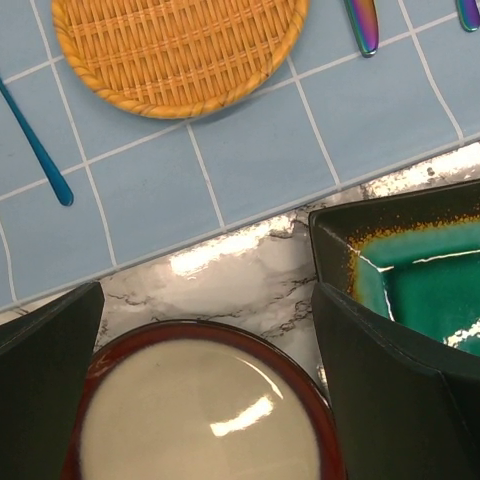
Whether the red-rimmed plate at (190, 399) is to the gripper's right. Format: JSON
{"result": false}
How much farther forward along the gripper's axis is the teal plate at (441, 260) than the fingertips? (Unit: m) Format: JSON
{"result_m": 0.070}
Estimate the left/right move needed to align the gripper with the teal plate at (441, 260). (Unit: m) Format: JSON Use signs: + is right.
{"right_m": 0.146}
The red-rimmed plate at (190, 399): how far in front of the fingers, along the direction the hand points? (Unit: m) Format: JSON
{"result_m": 0.011}
